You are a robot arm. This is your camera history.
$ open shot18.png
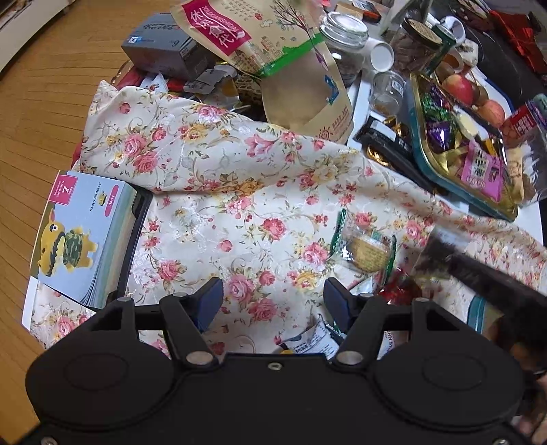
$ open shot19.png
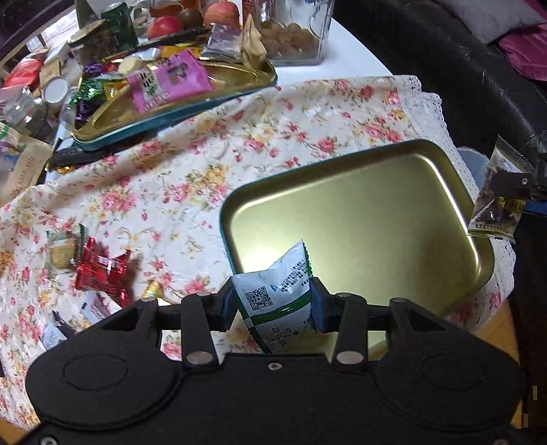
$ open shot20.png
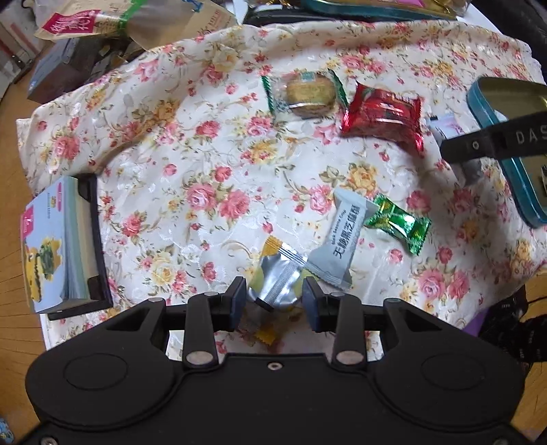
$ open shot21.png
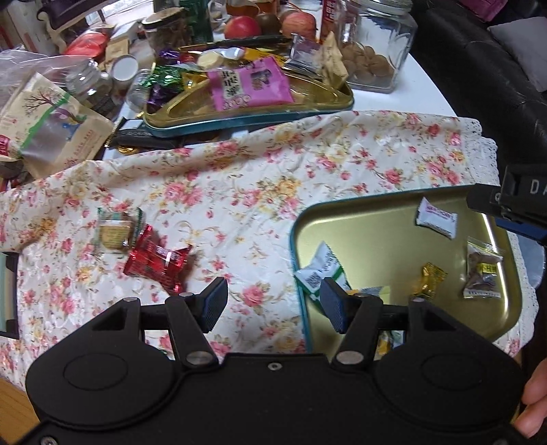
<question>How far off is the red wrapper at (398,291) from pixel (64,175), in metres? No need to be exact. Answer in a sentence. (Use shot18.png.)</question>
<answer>They're about 0.42 meters apart.</answer>
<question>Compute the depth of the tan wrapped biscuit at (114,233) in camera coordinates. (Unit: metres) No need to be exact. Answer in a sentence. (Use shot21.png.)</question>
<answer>The camera is 0.27 meters from the tan wrapped biscuit at (114,233).</answer>
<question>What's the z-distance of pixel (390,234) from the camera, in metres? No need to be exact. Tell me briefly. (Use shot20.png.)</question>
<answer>Estimated at 0.20 meters.</answer>
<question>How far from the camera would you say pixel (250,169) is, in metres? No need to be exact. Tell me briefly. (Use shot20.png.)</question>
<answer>Looks like 0.23 meters.</answer>
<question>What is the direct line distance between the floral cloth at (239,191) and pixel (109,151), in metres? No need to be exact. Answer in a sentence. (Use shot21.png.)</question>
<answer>It's about 0.23 meters.</answer>
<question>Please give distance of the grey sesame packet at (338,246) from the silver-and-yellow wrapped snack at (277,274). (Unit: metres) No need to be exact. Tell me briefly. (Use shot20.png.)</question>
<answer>Estimated: 0.05 meters.</answer>
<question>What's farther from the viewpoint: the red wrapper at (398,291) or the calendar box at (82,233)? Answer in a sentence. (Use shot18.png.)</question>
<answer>I'd go with the red wrapper.</answer>
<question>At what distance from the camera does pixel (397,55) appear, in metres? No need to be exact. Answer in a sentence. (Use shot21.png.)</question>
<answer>It's roughly 0.32 meters from the lens.</answer>
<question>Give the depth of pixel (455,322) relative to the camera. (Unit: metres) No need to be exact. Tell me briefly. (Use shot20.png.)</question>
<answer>0.18 meters, roughly.</answer>
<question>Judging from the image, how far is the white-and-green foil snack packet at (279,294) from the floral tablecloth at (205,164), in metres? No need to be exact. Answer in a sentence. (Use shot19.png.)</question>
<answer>It's about 0.22 meters.</answer>
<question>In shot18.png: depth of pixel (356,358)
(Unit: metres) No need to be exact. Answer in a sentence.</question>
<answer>Pixel (356,358) sits about 0.06 meters away.</answer>
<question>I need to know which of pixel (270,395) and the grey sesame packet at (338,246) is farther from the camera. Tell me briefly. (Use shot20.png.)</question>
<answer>Probably the grey sesame packet at (338,246).</answer>
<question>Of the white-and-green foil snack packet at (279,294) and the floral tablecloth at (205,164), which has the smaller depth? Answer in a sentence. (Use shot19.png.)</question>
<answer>The closer one is the white-and-green foil snack packet.</answer>
